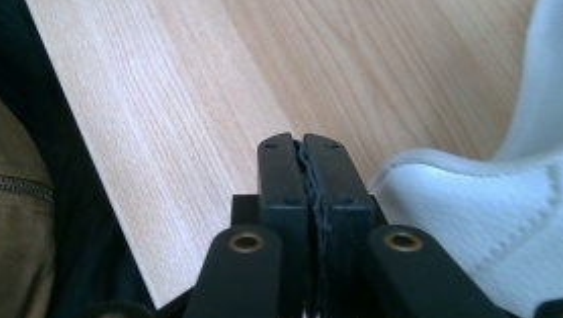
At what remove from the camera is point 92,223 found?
257 mm

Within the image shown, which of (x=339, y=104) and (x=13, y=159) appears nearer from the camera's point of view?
(x=339, y=104)

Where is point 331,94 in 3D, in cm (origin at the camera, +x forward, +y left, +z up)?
(17.9, -2.0, 2.6)

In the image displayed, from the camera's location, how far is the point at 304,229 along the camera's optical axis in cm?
7.9

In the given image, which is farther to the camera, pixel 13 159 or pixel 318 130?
pixel 13 159

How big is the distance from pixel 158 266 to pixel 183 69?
0.272ft

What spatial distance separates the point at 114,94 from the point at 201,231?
0.07 m

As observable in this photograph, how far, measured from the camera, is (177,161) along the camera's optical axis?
0.599ft

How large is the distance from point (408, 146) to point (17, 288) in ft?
0.69

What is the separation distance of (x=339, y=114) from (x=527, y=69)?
6.9 cm

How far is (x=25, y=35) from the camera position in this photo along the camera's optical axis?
288 millimetres

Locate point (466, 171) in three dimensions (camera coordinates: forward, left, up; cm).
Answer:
(10.1, -4.2, -0.3)

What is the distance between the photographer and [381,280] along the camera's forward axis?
0.07m

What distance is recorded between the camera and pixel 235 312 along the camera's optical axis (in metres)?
0.06

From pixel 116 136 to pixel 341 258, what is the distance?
139 mm

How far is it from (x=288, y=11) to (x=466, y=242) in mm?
124

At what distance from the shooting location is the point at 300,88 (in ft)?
0.59

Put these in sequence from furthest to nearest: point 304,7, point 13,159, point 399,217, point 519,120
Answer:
1. point 13,159
2. point 304,7
3. point 519,120
4. point 399,217

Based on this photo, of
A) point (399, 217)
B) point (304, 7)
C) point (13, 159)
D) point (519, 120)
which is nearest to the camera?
point (399, 217)

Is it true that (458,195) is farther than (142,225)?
No

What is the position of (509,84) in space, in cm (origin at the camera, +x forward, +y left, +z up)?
(17.1, -8.7, 2.9)

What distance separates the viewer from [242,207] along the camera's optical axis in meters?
0.09

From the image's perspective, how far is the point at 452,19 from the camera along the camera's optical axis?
6.98 inches
